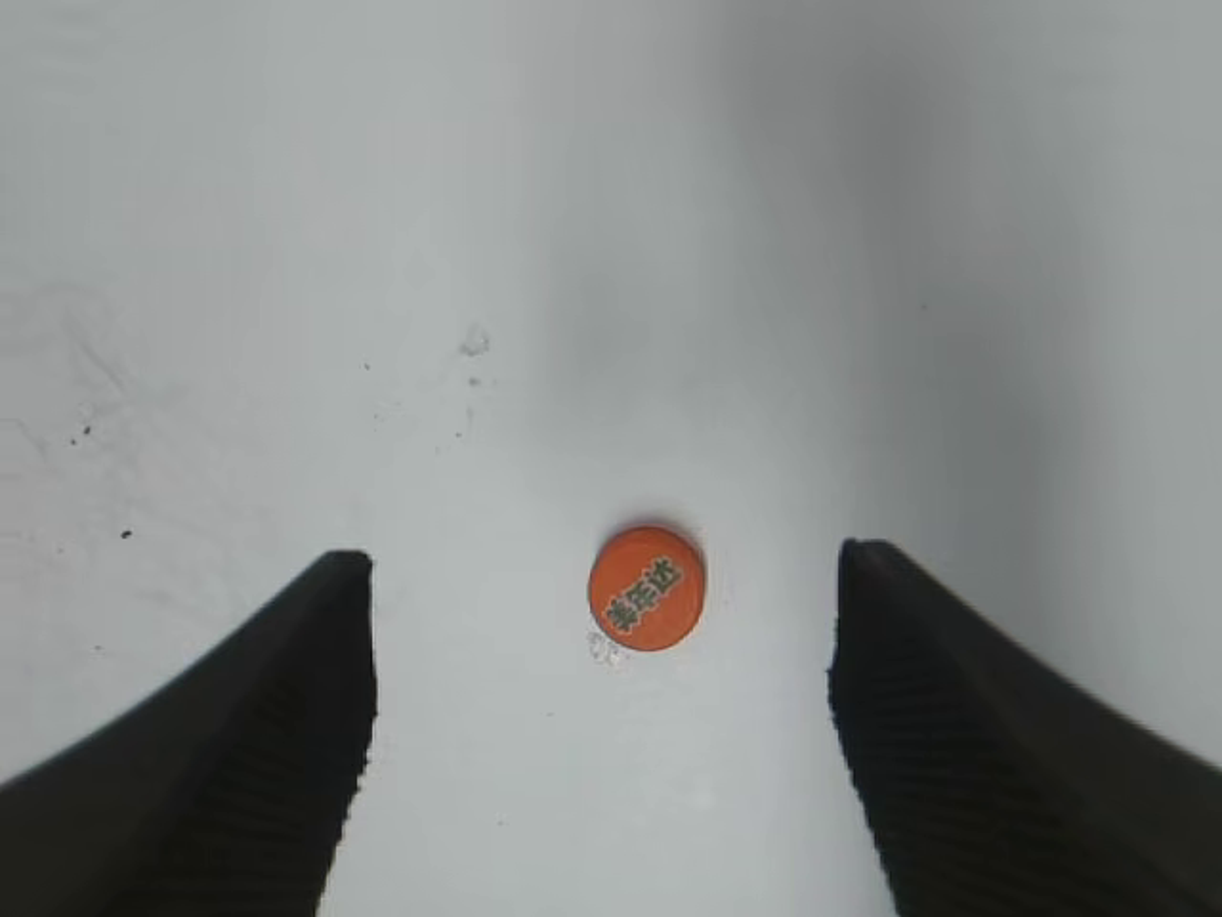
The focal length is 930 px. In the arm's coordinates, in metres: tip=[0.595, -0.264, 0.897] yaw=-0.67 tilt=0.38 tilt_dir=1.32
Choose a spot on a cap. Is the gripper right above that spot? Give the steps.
Cap: at (644, 587)
Spot straight below the gripper: (668, 488)
Error right in the picture ~ -0.005 m
Error up in the picture ~ -0.022 m
Picture right, in the arm's axes = (cos(yaw), sin(yaw)) = (cos(-0.67), sin(-0.67)) = (0.784, -0.621)
Picture up, in the arm's axes = (-sin(yaw), cos(yaw)) = (0.621, 0.784)
Move = error right * picture right + error up * picture up = -0.005 * (0.784, -0.621) + (-0.022) * (0.621, 0.784) = (-0.018, -0.014) m
Goal = tip + move = (0.595, -0.264) + (-0.018, -0.014) = (0.577, -0.278) m
Distance to move = sqrt((-0.018)**2 + (-0.014)**2) = 0.023 m
Lined up (within 0.02 m)? 0.023 >= 0.02, so no
